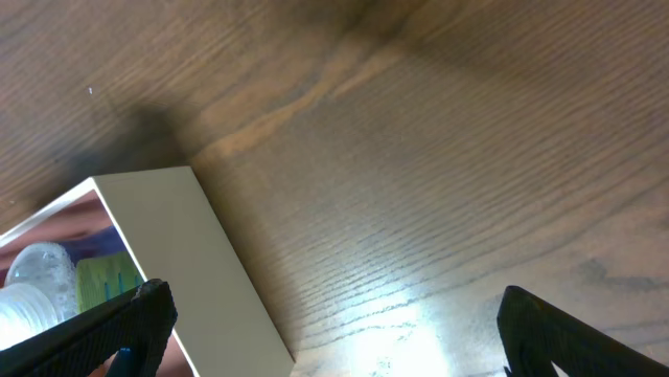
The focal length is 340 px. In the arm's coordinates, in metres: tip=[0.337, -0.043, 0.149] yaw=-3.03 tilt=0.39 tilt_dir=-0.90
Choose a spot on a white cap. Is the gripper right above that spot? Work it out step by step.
White cap: at (28, 317)
Spot straight below the gripper: (378, 212)
Offset right in the picture: about -0.175 m
Offset up in the picture: about -0.046 m
Picture right, in the arm's axes = (cos(yaw), sin(yaw)) = (cos(-3.03), sin(-3.03)) = (-0.994, -0.111)
Picture up, in the arm's axes = (-sin(yaw), cos(yaw)) = (0.111, -0.994)
Move = offset right * picture right + offset up * picture up = -0.175 * (-0.994, -0.111) + (-0.046) * (0.111, -0.994) = (0.169, 0.065) m
New position = tip + move = (0.337, -0.043) + (0.169, 0.065) = (0.506, 0.022) m
Distance to move = sqrt(0.169^2 + 0.065^2) = 0.181 m
Lined up (within 0.02 m)? 0.181 >= 0.02, so no
